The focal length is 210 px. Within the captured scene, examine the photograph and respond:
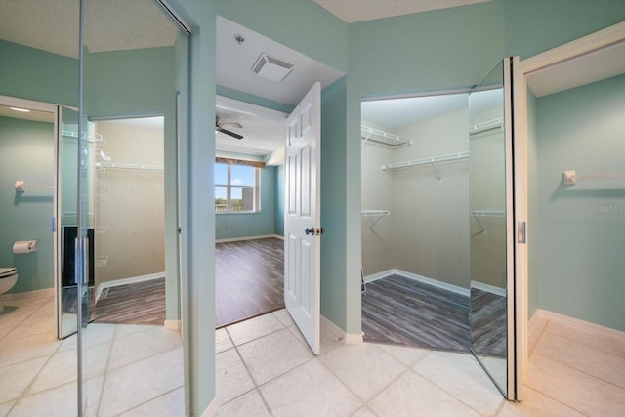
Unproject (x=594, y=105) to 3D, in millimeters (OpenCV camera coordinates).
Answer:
(2474, -900, 1842)

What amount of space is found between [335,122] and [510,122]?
46.4 inches

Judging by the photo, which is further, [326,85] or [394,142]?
[394,142]

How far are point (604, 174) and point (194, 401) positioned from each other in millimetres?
3345

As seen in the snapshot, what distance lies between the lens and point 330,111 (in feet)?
6.36

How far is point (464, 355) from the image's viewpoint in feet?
5.34

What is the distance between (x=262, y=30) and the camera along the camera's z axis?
1.36 metres

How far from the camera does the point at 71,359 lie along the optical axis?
1.22 m

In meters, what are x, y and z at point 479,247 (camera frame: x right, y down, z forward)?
(1.34, 0.31, 1.68)

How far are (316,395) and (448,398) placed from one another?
79cm

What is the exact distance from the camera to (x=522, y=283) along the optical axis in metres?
1.21

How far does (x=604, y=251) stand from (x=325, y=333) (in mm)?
2543

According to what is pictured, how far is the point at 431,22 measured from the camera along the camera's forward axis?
1.61 m

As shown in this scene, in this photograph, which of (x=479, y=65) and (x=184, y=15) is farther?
(x=479, y=65)

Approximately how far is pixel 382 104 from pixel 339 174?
1.37 meters

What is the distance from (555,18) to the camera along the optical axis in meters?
1.26

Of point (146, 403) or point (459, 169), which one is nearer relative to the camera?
point (146, 403)

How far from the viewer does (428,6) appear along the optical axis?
5.17ft

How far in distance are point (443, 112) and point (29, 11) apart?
11.7 ft

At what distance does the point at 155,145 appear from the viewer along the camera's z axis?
3.98ft

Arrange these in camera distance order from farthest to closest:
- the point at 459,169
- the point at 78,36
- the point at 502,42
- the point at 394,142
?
the point at 394,142 > the point at 459,169 > the point at 502,42 > the point at 78,36

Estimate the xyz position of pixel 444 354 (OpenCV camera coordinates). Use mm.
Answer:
(1037, 1140, 1644)

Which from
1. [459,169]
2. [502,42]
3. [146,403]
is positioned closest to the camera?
[146,403]
